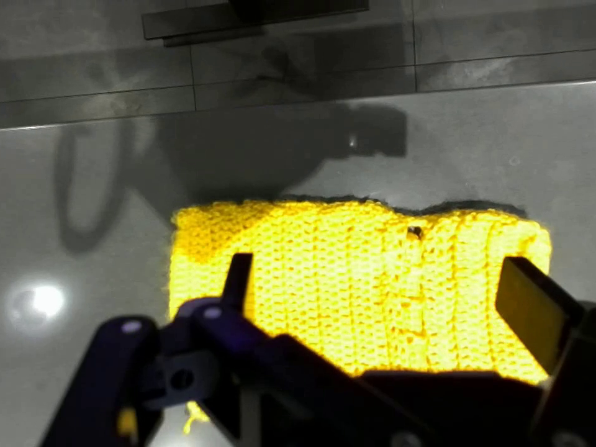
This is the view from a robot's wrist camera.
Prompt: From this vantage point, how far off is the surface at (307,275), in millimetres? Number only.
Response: 345

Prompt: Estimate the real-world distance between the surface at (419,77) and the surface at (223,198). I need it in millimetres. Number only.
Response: 998

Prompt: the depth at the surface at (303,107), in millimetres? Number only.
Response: 352

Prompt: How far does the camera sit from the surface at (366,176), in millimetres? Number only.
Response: 354

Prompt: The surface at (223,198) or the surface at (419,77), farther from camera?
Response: surface at (419,77)

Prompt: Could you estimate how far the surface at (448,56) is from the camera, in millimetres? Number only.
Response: 1197

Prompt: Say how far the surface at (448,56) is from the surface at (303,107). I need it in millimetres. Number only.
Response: 995

